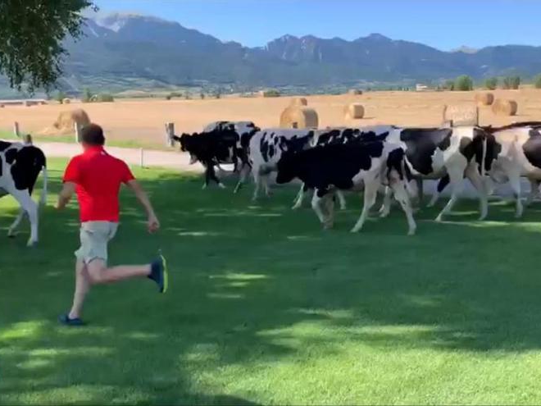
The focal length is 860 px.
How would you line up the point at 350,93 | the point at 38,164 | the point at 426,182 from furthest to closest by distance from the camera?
the point at 350,93 → the point at 426,182 → the point at 38,164

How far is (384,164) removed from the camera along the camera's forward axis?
13.0 meters

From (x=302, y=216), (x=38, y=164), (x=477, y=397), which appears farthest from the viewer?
(x=302, y=216)

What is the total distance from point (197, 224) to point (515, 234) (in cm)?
486

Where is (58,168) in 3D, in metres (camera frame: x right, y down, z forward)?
(-5.80, -0.94, 23.55)

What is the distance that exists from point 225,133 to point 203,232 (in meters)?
7.88

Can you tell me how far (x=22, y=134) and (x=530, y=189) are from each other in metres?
23.6

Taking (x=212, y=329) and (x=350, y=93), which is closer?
(x=212, y=329)

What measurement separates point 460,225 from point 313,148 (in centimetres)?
261

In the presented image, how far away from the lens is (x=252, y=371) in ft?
19.5

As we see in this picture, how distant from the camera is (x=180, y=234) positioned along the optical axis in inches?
491

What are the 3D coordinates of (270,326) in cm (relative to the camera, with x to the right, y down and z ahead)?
(0, 103, 714)

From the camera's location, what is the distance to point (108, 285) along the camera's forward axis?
8.77m

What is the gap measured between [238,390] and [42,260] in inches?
215

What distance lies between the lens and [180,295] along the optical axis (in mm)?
8339

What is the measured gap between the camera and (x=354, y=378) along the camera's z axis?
579 cm

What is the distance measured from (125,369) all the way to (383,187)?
29.1 ft

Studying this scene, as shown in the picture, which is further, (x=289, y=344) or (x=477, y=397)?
(x=289, y=344)

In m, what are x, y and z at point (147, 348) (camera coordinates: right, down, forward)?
(-0.93, 1.10, 6.54)

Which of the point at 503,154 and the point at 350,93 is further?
the point at 350,93

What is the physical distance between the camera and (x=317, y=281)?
895 cm

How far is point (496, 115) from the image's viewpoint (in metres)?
40.0

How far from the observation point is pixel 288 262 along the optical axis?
398 inches
